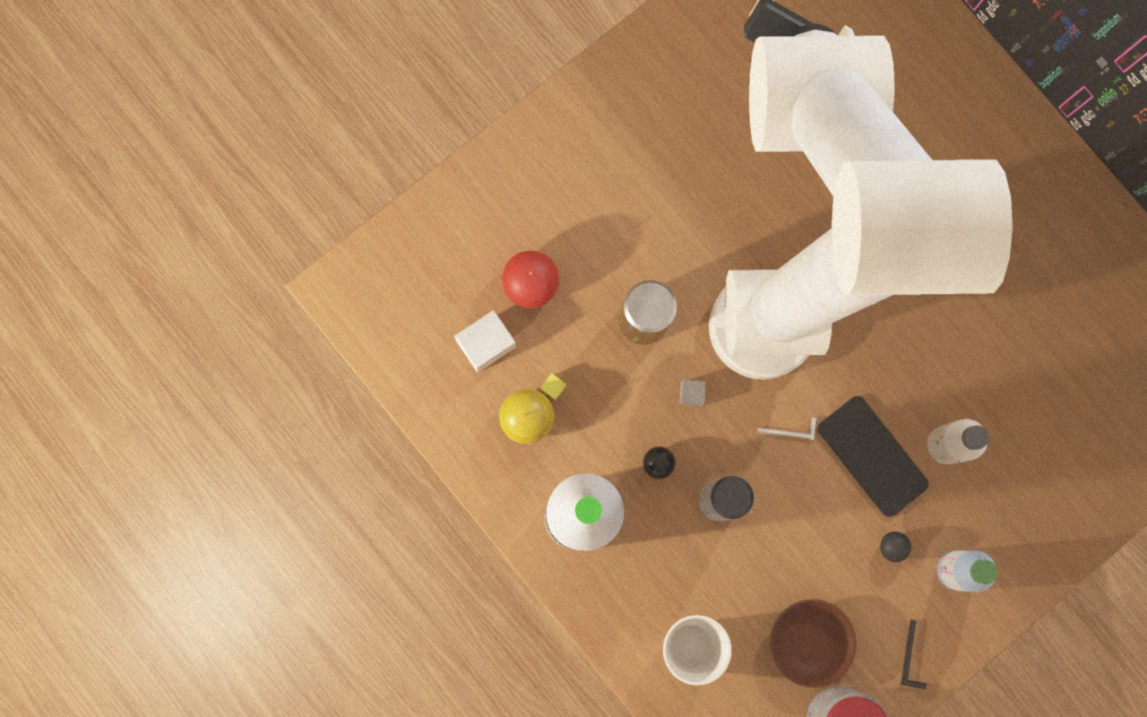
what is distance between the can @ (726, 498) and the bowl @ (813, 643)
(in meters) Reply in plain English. Going straight from the can @ (726, 498) to the bowl @ (813, 643) covers 0.26 m.
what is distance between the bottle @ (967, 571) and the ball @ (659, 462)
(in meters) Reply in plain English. Going straight from the bottle @ (967, 571) to the ball @ (659, 462) covers 0.40 m.
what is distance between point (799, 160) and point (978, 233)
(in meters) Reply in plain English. Going straight from point (799, 160) to point (978, 233) covers 0.89 m.
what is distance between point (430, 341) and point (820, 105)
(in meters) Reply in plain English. Going straight from point (430, 341) to point (820, 105) covers 0.79 m.
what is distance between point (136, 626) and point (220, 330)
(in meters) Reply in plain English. Going straight from point (136, 626) to point (220, 330) covers 0.57 m.
